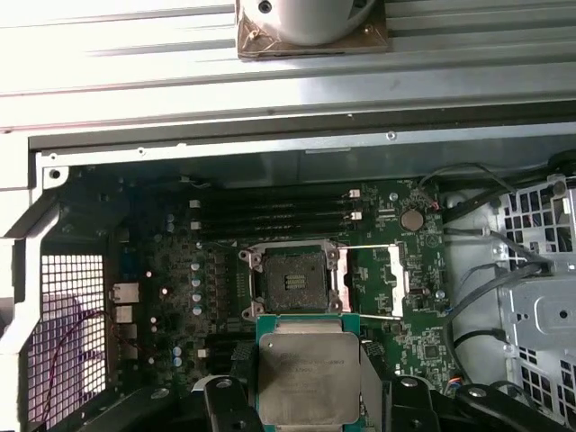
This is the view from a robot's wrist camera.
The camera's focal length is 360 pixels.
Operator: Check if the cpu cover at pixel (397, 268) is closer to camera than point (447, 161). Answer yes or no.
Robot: No.
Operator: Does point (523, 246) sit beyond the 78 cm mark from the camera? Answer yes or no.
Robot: No.
